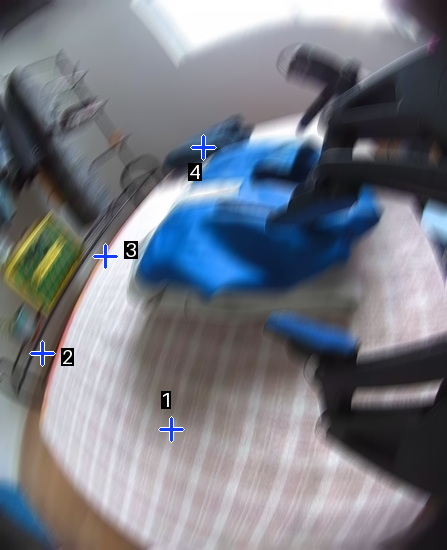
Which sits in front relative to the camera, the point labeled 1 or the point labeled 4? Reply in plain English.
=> Pretty sure it's the point labeled 1.
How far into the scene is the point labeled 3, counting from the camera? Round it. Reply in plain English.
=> The point labeled 3 sits about 52 cm away.
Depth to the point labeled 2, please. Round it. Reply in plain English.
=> Close to 84 cm.
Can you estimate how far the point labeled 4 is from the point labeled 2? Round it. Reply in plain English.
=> I'd say 131 cm.
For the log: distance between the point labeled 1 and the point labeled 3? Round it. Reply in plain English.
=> I'd say 48 cm.
